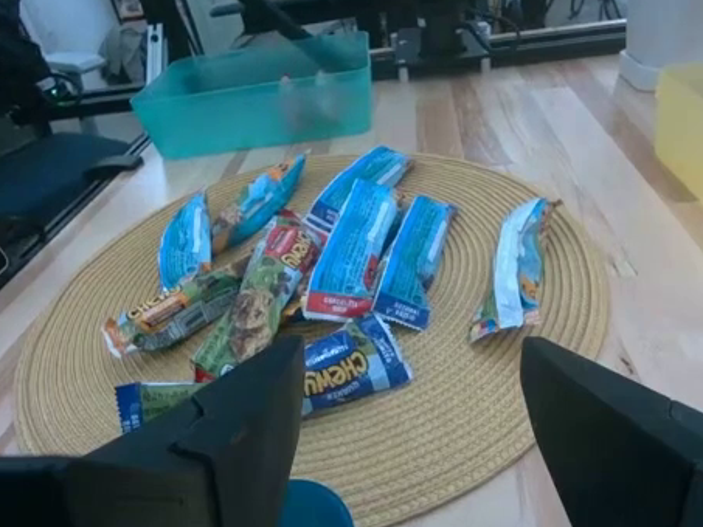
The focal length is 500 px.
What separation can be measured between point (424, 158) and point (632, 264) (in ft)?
0.683

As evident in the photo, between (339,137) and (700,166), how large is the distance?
1.104 feet

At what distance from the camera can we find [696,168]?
1.133 feet

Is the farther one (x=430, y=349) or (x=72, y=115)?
(x=72, y=115)

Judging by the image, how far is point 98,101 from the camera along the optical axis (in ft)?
2.536

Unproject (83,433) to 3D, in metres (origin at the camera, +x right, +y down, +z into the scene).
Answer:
(-0.136, 0.086, 0.258)

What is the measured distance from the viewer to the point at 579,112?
50.2 centimetres

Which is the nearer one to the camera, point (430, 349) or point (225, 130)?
point (430, 349)

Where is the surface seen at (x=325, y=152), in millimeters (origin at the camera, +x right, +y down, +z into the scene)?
(-27, -113, 519)

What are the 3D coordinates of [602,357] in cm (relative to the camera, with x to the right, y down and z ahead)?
(12.3, 4.6, 24.2)

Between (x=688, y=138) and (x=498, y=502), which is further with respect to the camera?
(x=688, y=138)

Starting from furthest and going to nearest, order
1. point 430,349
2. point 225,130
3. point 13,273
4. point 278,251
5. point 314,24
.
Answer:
point 314,24, point 225,130, point 13,273, point 278,251, point 430,349

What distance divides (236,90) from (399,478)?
16.81 inches

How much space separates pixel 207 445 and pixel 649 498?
58 millimetres

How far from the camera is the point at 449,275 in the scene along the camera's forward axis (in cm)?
31.1

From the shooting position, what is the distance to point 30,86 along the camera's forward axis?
0.754 m

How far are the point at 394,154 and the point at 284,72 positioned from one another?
31.4 cm

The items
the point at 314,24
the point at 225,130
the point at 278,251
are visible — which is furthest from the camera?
the point at 314,24

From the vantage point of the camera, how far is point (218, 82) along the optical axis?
0.680m

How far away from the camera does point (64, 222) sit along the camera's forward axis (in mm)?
496

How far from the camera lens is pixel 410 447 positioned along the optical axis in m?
0.215

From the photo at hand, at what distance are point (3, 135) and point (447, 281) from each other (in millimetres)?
741

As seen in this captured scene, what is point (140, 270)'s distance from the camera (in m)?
0.384
